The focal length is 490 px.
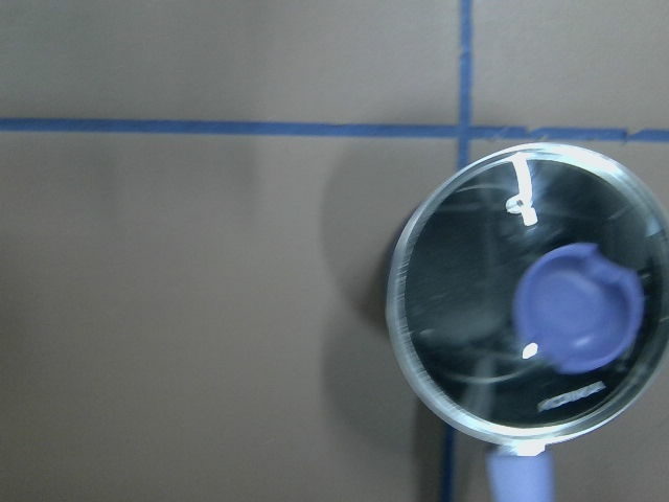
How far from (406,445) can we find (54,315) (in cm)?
28.7

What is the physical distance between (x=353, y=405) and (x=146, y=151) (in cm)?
25.0

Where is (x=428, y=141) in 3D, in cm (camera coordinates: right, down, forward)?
(7.1, -8.5, 37.1)

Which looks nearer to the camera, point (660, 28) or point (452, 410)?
point (452, 410)

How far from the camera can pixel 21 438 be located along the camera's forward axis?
14.64 inches

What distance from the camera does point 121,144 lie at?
36.5cm

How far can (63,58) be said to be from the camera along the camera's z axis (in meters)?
0.361

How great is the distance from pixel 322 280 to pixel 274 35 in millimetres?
188

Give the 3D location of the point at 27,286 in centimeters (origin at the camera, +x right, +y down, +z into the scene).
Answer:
(-23.3, 2.4, 36.7)

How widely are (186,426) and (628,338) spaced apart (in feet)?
1.005

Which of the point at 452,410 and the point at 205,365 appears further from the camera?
the point at 205,365

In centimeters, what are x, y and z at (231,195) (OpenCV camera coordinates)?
(-7.8, -4.5, 36.9)

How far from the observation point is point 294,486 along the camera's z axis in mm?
379

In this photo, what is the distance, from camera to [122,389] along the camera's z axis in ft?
1.222

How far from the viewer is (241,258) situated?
1.217 ft

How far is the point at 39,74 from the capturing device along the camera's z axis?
1.183ft

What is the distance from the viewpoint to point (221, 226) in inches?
14.55

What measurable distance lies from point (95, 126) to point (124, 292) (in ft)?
0.415

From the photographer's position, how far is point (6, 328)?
0.368m

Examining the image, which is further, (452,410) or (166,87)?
(166,87)

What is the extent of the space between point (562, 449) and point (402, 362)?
0.190 m
